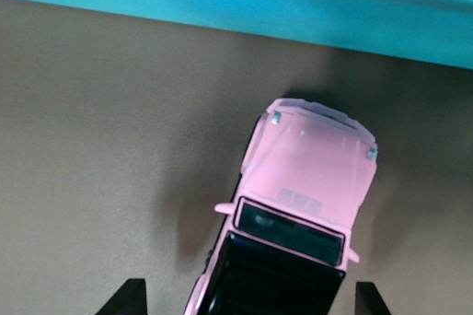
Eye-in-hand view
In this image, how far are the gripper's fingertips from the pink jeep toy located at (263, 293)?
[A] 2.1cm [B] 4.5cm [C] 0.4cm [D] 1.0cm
B
